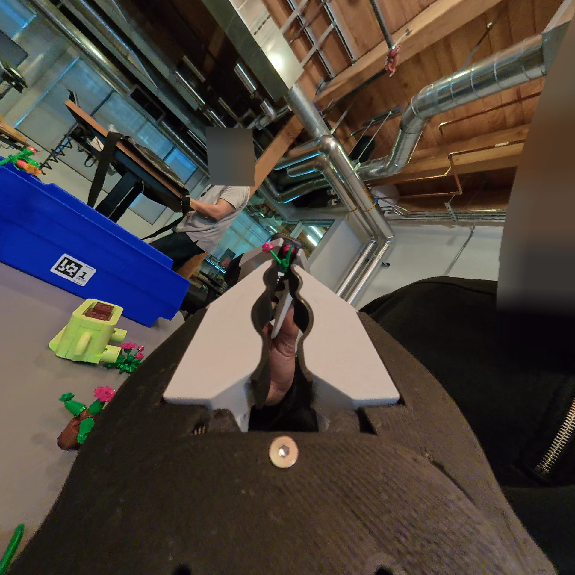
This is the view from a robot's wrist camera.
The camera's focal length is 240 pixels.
what's the gap in depth from pixel <99, 339> to pixel <369, 81>
(in cm)

182.3 centimeters

what's the gap in depth from pixel <384, 368> to pixel <143, 286>
(in cm)

30.8 centimeters

what's the gap in depth from pixel <482, 284> to pixel <59, 67>
(in cm)

444.9 centimeters

please estimate depth for pixel <372, 99>
(in cm)

281.8 centimeters

How far would I have to move to get from pixel <372, 99> to pixel <59, 67> in a straight line, in cm?

622.1 centimeters

What's the length of the vector from pixel <143, 286> to pixel <482, 284>, in cm?

49.0 centimeters

